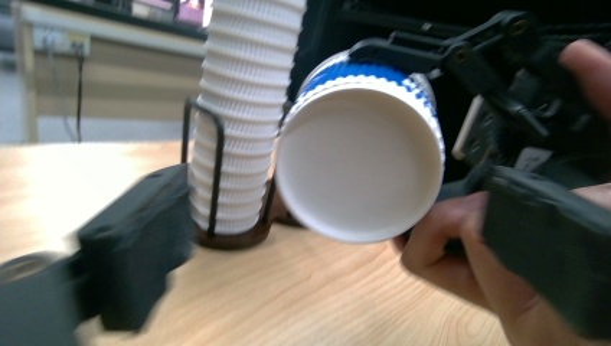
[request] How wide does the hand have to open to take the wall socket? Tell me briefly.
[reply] Roughly 0.090 meters.
